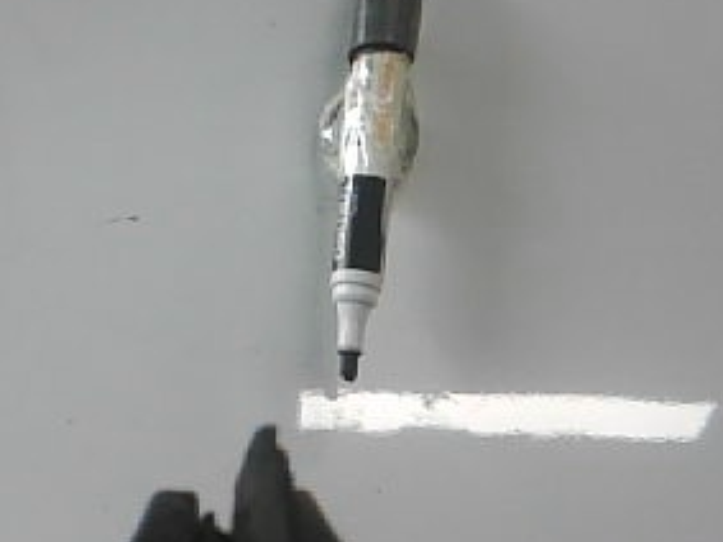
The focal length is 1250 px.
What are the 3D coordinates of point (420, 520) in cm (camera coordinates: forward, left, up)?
(36.5, -1.7, -7.2)

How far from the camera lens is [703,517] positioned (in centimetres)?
37.4

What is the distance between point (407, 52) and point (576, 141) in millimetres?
62

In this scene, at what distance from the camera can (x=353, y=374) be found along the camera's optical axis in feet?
1.16

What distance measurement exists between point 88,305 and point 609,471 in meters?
0.16

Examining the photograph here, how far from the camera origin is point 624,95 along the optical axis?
399mm

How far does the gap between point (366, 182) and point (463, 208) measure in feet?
0.14

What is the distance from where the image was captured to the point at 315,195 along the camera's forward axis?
0.38 meters

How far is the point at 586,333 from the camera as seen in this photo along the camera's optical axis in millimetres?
382

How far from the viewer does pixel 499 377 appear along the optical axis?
0.38m

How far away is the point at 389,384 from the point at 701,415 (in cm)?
9.2

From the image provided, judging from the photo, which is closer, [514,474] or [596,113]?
[514,474]

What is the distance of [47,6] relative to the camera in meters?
0.39

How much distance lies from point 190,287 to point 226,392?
3.3cm

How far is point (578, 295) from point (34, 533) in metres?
0.17

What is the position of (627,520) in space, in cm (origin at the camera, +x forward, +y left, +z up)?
(37.2, -7.6, -7.2)

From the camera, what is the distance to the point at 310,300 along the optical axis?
1.230 ft

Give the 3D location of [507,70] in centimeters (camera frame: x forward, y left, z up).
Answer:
(39.7, -4.5, 6.2)

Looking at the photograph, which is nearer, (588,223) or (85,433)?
(85,433)

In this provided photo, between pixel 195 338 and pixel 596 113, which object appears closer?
pixel 195 338

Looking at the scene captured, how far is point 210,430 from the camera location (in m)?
0.36
